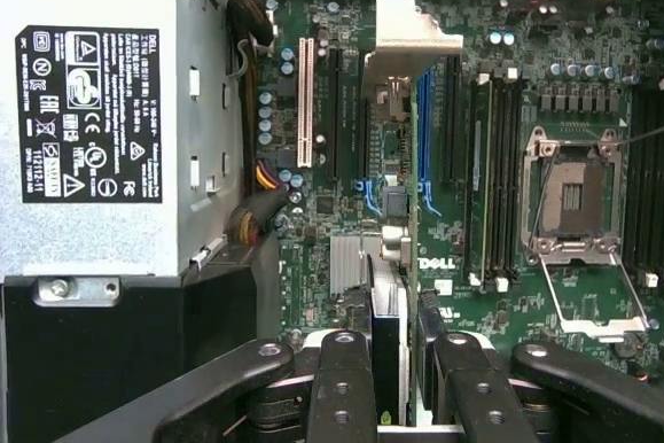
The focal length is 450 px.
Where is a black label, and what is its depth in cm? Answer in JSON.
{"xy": [87, 80], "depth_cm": 16.3}
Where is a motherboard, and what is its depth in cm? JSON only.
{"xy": [533, 191], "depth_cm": 33.1}
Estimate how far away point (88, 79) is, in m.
0.163
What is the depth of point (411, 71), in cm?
13.1
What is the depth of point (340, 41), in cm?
31.3
